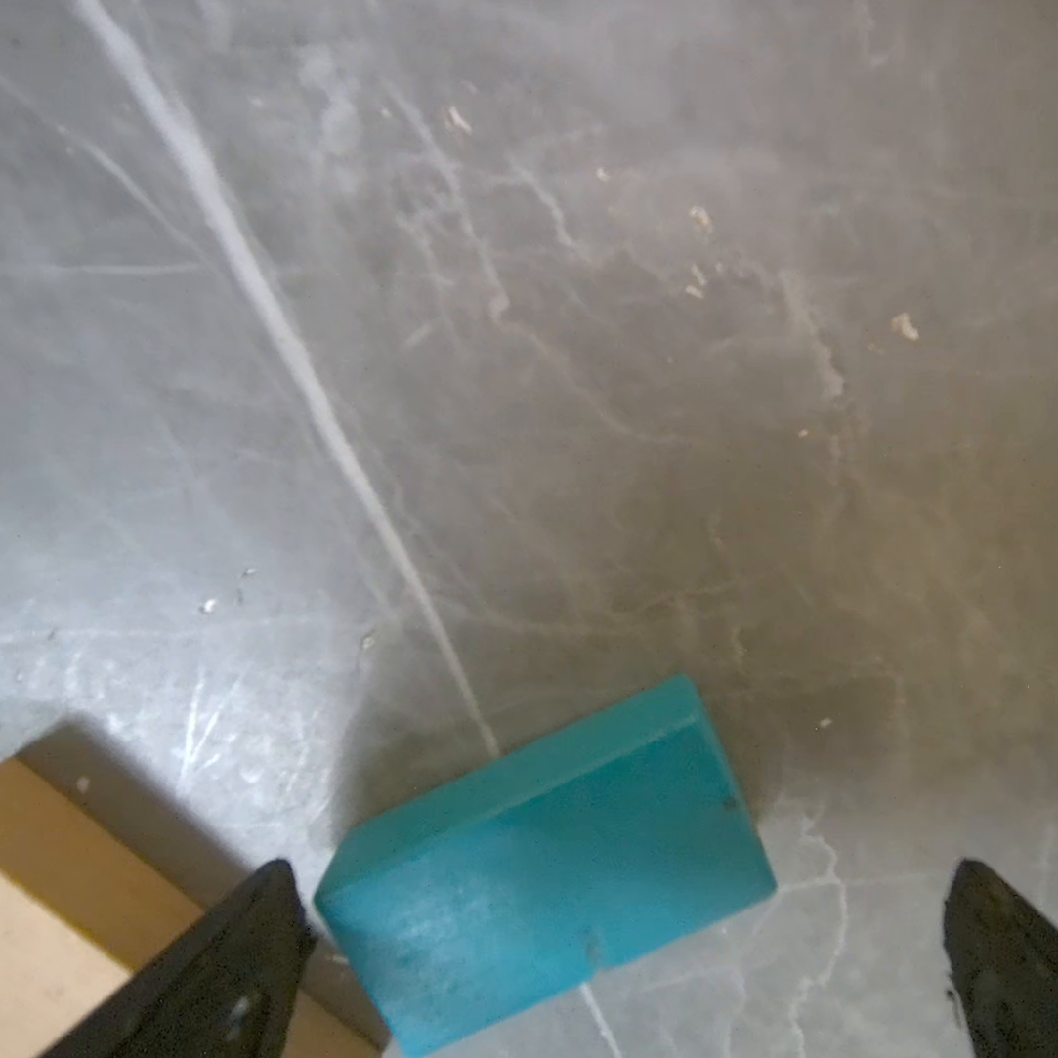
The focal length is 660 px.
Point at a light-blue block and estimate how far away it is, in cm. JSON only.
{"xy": [581, 851], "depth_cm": 9.1}
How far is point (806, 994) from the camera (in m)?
0.116
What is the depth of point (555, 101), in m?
0.089
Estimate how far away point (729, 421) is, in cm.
9.8
